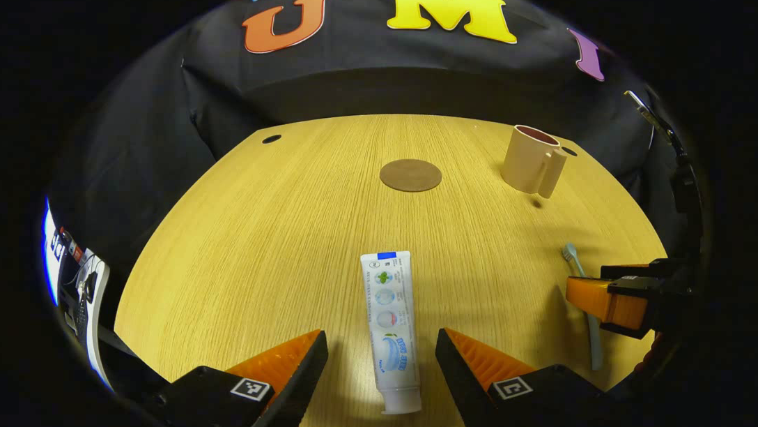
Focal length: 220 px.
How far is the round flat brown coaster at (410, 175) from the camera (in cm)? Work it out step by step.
Physical size ≈ 8.6 cm
Edge pixels: (379, 175), (442, 175)
Size in pixels = 442 - 379 = 63 px
Depth = focal length × physical size / size in pixels = 220 × 8.6 / 63 = 30.0 cm
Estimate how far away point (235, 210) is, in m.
0.27
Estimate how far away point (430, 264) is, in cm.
20.0
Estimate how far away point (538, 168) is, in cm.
22.8
